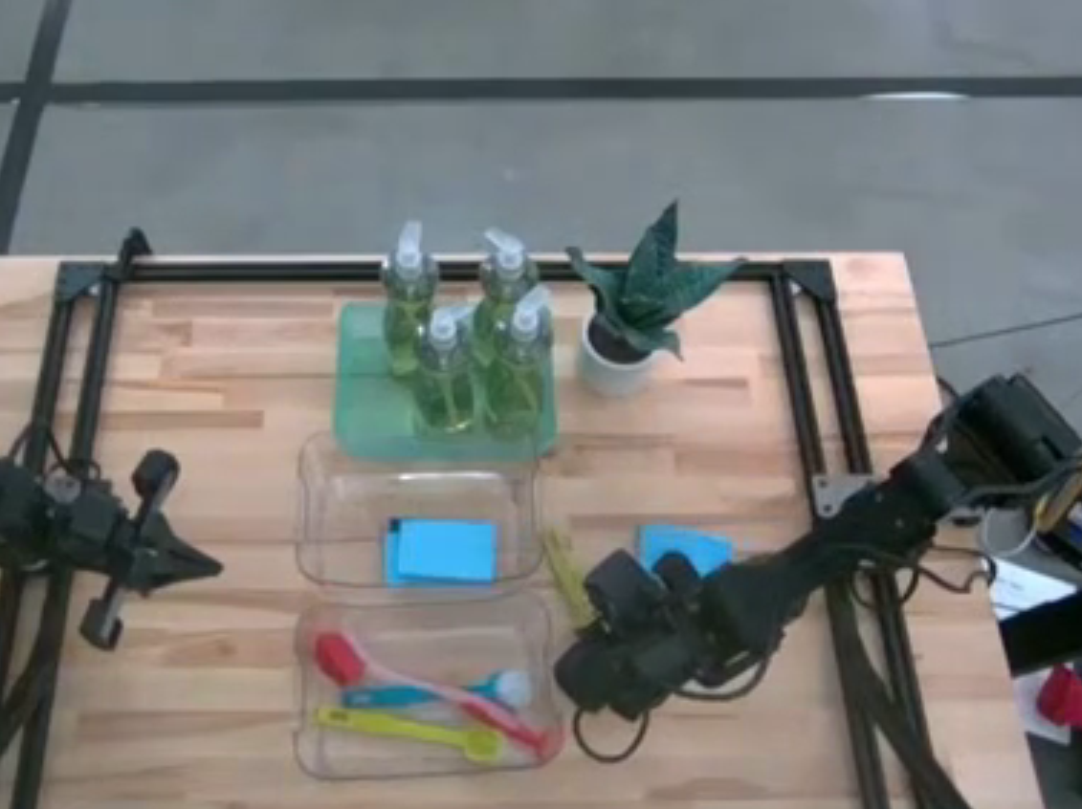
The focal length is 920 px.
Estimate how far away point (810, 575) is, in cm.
71.8
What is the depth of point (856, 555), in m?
0.694
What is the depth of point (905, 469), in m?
0.667
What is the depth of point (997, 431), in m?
0.670
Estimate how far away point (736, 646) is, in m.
0.751
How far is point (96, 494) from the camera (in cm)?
80.2
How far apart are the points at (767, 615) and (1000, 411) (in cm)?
23.0
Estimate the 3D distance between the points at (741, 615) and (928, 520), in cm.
16.3
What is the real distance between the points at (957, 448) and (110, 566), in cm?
72.9
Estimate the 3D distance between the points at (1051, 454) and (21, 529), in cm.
81.7
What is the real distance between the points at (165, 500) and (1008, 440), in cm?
73.3
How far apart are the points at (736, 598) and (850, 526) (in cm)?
11.1
